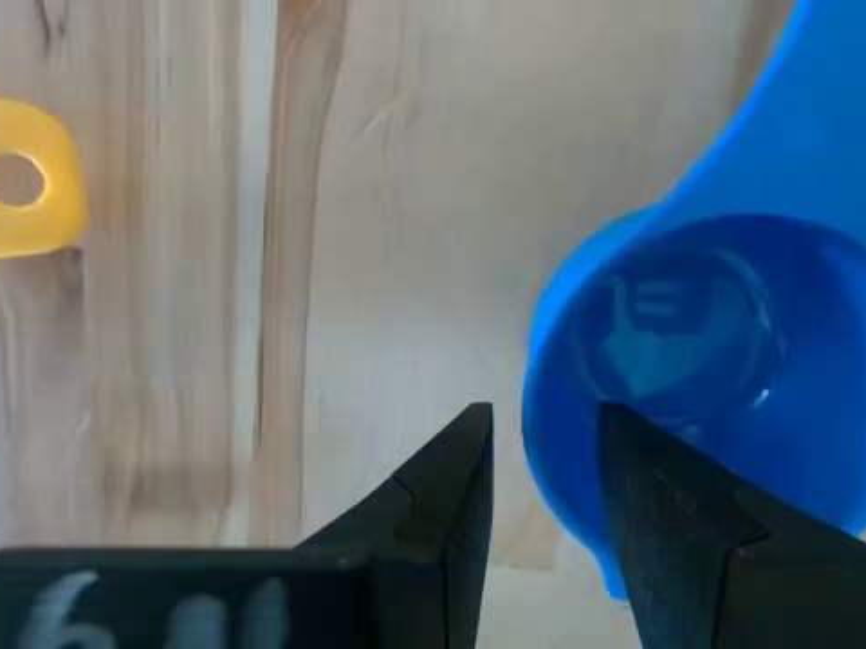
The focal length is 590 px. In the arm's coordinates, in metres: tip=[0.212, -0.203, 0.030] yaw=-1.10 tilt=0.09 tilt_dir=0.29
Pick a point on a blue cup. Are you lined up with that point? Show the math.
Blue cup: pixel (740, 312)
Spot straight below the gripper: (551, 430)
Gap right in the image ≈ 0.049 m
Gap up in the image ≈ 0.013 m
Image right, in the arm's axes = (cos(yaw), sin(yaw)) = (cos(-1.10), sin(-1.10)) = (0.454, -0.891)
Image up, in the arm's axes = (-sin(yaw), cos(yaw)) = (0.891, 0.454)
Move = gap right × image right + gap up × image up = 0.049 × (0.454, -0.891) + 0.013 × (0.891, 0.454) = (0.034, -0.038) m
Target = tip + move = (0.212, -0.203) + (0.034, -0.038) = (0.246, -0.241) m
Distance to move = √(0.034² + (-0.038)²) = 0.051 m
Lined up (within 0.02 m)? 0.051 ≥ 0.02, so no
